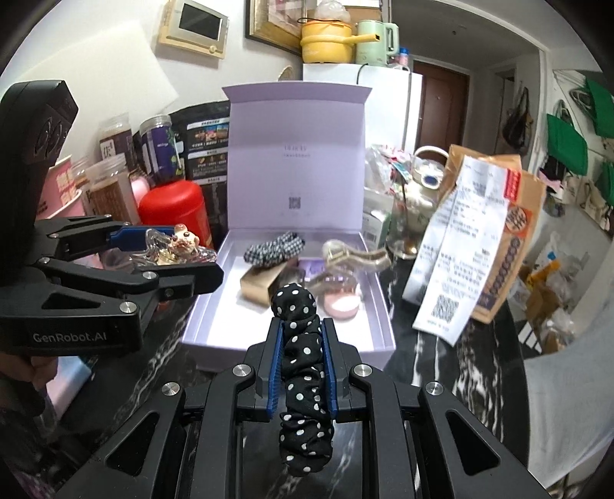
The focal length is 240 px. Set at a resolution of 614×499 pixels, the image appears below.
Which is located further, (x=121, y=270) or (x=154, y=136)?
(x=154, y=136)

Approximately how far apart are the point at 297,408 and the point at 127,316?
7.3 centimetres

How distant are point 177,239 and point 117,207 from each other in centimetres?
18.2

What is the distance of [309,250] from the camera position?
0.400 m

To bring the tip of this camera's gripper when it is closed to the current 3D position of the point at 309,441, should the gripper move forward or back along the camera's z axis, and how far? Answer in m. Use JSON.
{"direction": "back", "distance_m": 0.056}

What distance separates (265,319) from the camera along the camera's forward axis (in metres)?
0.306

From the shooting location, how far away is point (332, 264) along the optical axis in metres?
0.292

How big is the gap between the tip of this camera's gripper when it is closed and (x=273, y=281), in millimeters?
189

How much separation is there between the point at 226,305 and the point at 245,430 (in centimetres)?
17.8

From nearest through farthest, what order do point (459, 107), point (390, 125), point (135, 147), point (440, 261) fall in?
point (440, 261)
point (135, 147)
point (390, 125)
point (459, 107)

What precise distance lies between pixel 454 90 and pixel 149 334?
412.3 centimetres

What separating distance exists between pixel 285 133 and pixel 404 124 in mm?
736

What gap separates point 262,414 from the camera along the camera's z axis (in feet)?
0.204

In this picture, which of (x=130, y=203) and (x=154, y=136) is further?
(x=154, y=136)

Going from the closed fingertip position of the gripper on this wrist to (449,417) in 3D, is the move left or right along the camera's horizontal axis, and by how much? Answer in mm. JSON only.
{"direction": "right", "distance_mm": 43}

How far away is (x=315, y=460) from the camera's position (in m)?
0.072

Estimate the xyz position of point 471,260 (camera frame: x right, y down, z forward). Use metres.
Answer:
(0.218, -0.002, 0.250)

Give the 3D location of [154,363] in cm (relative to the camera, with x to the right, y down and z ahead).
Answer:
(-19.1, 13.1, 24.1)

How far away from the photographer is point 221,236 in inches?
16.07

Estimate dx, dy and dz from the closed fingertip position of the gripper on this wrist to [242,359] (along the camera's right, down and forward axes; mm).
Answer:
(-63, 64, 94)

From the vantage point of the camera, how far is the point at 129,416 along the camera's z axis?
17.6 cm

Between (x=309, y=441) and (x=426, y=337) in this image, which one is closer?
(x=309, y=441)

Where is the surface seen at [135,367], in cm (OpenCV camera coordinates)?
(-22.0, 13.8, 23.0)

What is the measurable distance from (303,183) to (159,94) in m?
0.361

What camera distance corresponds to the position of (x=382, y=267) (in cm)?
29.7

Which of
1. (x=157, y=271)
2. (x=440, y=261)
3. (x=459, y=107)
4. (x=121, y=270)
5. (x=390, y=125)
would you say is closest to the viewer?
(x=157, y=271)

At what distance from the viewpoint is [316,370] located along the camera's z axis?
0.093m
